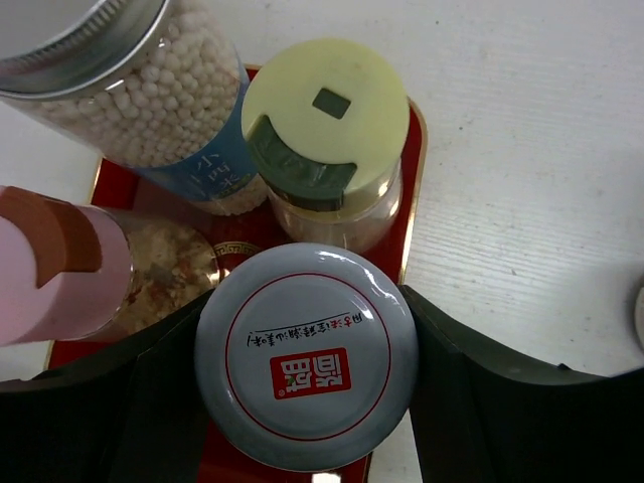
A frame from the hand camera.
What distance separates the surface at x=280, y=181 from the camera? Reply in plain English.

I'd estimate 10.7 cm.

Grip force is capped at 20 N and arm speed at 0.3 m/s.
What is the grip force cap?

20 N

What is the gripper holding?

a container with a round grey lid

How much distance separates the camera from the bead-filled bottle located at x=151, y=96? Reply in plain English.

Approximately 9.4 cm.

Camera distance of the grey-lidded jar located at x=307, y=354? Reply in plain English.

Close to 10.8 cm.

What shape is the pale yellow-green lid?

The pale yellow-green lid is round.

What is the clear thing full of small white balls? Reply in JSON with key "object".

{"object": "jar"}

